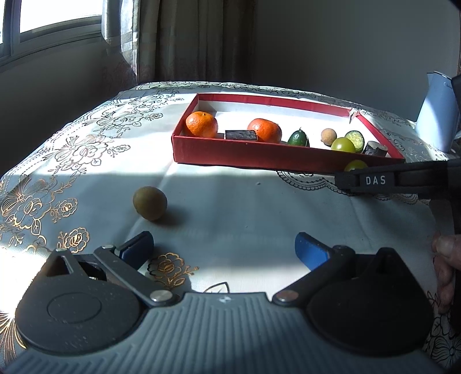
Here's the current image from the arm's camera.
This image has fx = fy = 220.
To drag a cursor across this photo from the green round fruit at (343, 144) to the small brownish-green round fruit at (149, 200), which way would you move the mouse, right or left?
left
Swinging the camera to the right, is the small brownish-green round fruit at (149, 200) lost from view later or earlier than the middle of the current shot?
earlier
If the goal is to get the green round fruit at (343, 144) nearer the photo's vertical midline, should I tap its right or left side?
right
